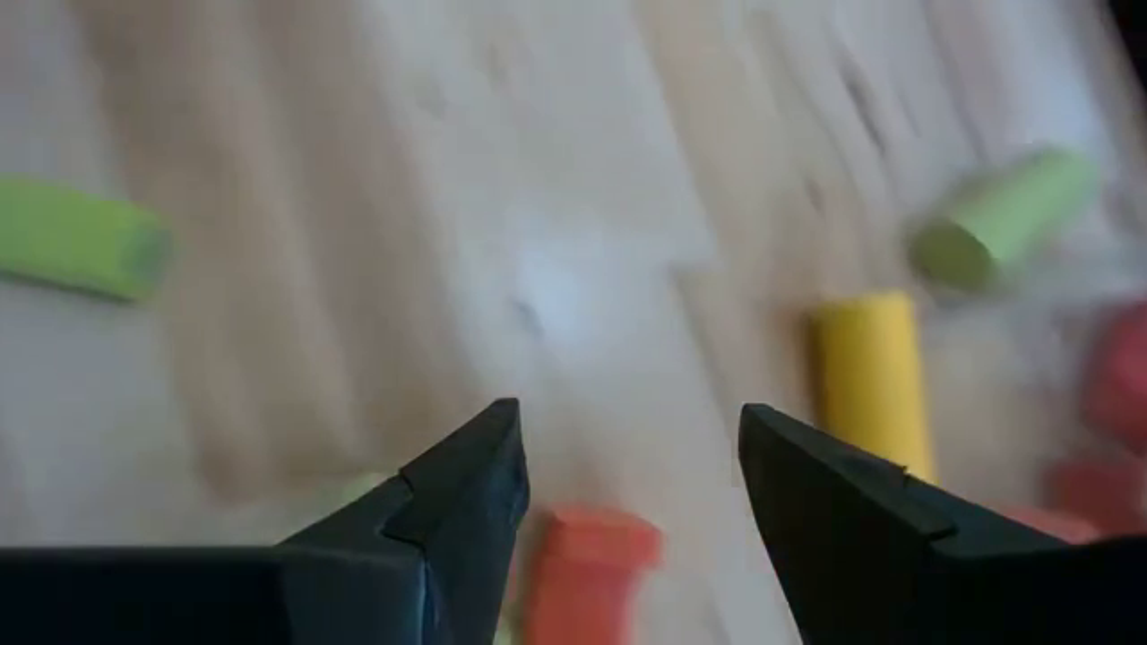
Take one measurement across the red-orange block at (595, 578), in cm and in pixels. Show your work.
True span ~ 3.2 cm
Opposite edges: (528, 572), (637, 582)
Span in the image = sqrt((637 - 528)**2 + (582 - 572)**2) = 109 px
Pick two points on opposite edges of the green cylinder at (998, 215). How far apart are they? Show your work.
True span ~ 7.1 cm
Opposite edges: (930, 280), (1069, 150)
Span in the image = sqrt((1069 - 930)**2 + (280 - 150)**2) = 190 px
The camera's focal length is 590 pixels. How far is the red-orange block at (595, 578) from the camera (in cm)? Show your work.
Depth = focal length * true span / span in the image = 590 * 3.2 / 109 = 17.3 cm
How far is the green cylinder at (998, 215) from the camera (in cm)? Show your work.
Depth = focal length * true span / span in the image = 590 * 7.1 / 190 = 22.0 cm
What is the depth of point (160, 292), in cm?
16.7
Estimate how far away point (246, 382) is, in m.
0.17
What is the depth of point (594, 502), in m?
0.19
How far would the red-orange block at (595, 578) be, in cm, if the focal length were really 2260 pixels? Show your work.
Depth = focal length * true span / span in the image = 2260 * 3.2 / 109 = 66.3 cm
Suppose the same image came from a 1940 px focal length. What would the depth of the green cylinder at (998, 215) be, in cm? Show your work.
Depth = focal length * true span / span in the image = 1940 * 7.1 / 190 = 72.5 cm
